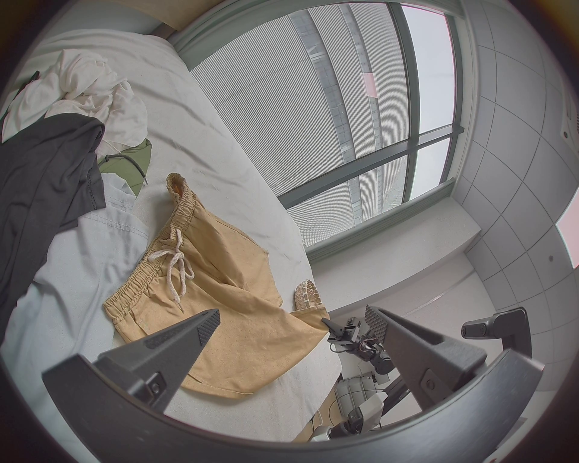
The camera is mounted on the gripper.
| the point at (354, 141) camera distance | 51 in. |
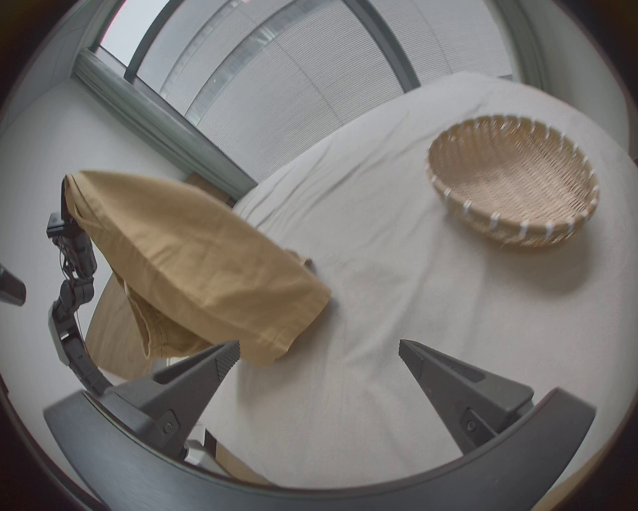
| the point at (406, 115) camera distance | 20 in. |
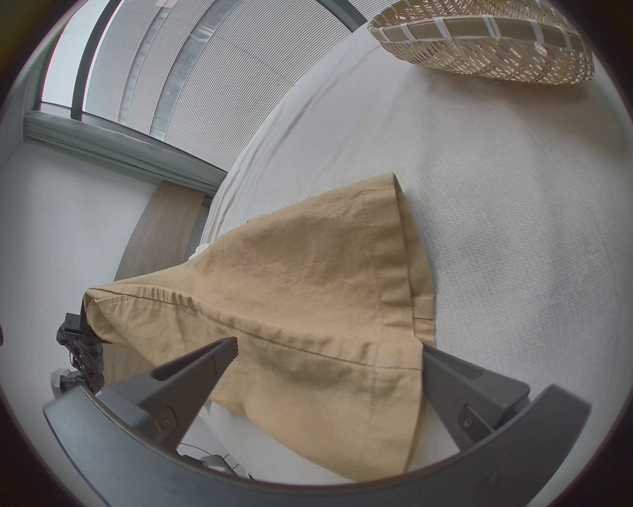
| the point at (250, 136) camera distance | 42 in. |
